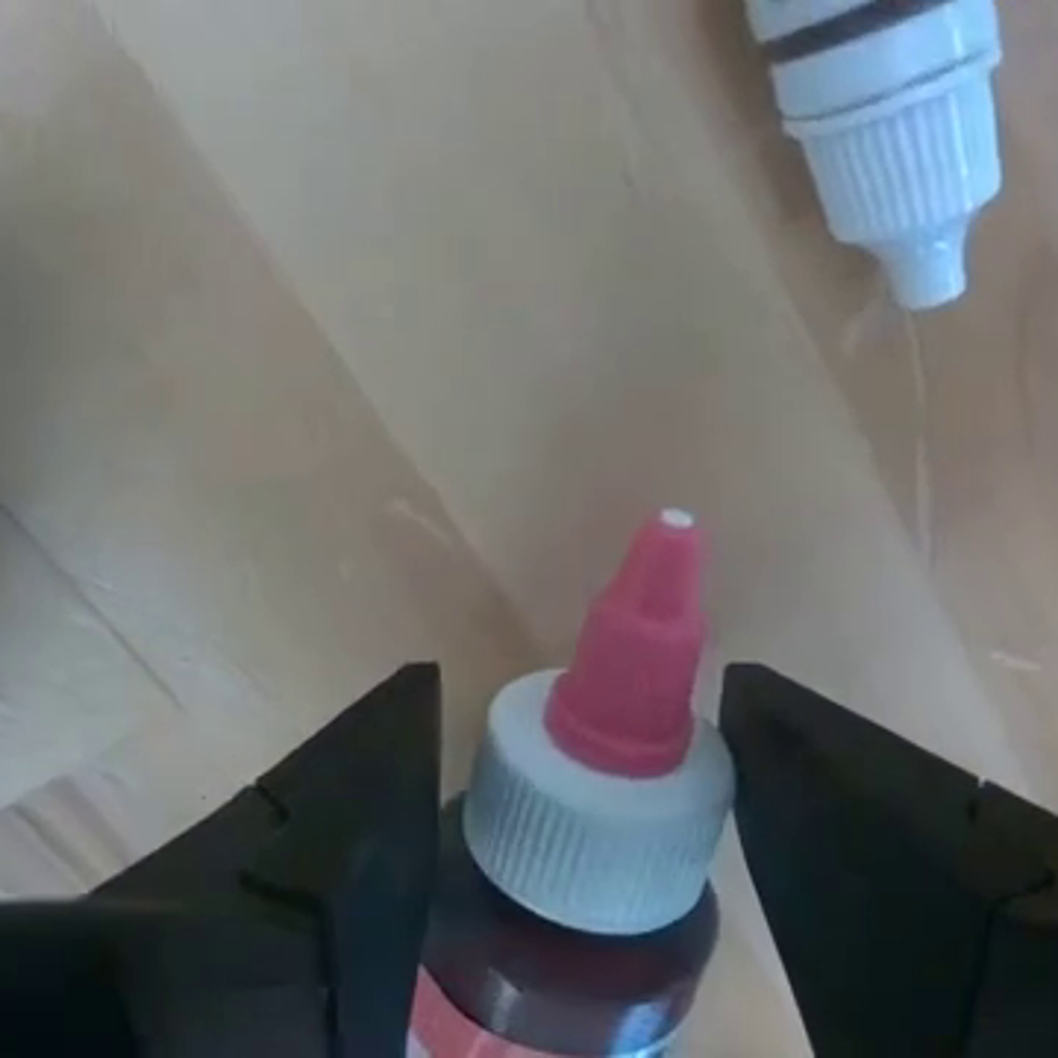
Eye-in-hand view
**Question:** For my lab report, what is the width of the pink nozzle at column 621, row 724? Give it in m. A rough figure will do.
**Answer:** Approximately 0.01 meters.

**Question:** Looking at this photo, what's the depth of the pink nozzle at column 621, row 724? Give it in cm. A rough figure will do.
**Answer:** Approximately 9 centimeters.

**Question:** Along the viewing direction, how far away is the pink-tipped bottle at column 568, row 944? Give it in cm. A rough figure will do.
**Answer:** Approximately 9 centimeters.

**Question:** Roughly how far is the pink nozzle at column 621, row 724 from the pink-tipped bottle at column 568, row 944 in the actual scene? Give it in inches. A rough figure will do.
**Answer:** Approximately 1 inch.

